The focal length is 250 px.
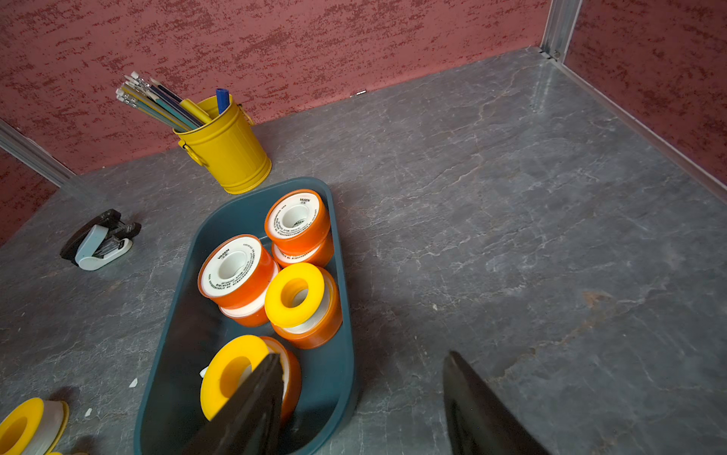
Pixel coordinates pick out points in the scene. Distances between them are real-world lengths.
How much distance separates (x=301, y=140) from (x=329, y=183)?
14.4cm

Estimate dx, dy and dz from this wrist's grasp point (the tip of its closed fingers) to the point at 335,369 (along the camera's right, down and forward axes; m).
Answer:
(-0.021, 0.071, 0.132)

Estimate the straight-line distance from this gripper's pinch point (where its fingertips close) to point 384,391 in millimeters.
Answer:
142

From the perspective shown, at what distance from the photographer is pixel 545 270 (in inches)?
9.32

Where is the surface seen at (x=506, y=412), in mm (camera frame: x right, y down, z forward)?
(39, 46, 66)

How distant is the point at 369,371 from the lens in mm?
222

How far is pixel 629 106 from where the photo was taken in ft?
1.257

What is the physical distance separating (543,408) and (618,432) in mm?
41

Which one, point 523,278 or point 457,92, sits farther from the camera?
point 457,92

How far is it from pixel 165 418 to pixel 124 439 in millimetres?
105

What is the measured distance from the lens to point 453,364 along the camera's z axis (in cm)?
8.7

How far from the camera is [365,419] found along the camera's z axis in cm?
20.3

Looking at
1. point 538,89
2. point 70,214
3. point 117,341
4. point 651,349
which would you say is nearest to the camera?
point 651,349

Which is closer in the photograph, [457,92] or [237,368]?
[237,368]

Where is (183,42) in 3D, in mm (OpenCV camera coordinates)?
(-335, -321, 486)

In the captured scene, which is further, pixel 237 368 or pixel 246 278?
pixel 246 278

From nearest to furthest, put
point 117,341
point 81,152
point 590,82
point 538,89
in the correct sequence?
point 117,341, point 538,89, point 590,82, point 81,152

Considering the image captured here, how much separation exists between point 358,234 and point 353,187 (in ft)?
0.265

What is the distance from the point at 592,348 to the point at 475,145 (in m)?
0.251

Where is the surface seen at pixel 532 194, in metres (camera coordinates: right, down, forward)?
(0.196, -0.030, 0.288)

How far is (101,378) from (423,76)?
0.676 meters

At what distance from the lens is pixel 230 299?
246 mm

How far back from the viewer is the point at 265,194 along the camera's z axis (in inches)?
12.16

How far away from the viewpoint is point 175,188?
0.493 meters

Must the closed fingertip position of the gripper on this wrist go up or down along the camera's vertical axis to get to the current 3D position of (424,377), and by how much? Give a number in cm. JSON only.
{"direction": "down", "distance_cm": 6.8}

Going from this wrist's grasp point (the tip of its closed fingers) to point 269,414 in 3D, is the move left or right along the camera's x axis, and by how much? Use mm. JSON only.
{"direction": "left", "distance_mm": 30}

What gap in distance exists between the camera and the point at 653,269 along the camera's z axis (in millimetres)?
216
